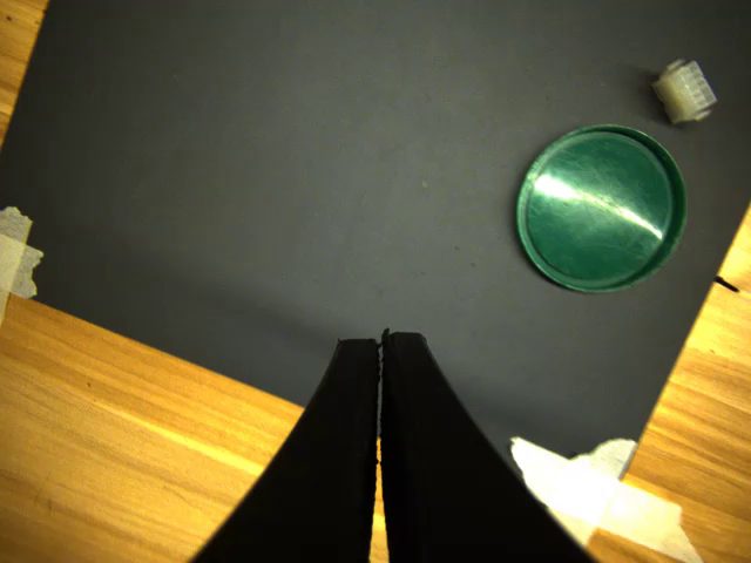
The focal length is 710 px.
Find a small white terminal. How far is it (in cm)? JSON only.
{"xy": [684, 92], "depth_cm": 32.9}
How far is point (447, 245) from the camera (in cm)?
36.4
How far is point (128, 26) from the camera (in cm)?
36.6
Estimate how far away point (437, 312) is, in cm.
36.6
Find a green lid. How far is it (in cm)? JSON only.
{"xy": [602, 205], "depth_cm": 35.4}
